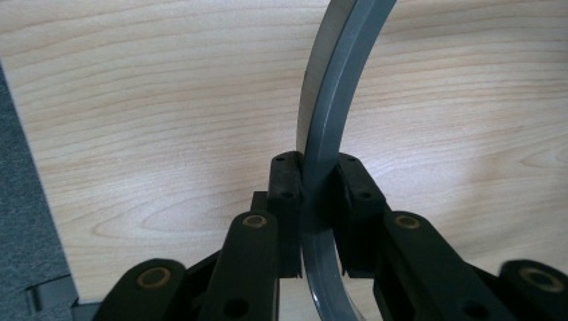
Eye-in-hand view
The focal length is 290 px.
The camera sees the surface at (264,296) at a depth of fifty-two millimetres.
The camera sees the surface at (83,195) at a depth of one hundred seventy-two millimetres.
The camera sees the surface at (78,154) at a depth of one hundred sixty-six millimetres.
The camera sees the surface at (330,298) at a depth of ninety-seven millimetres.
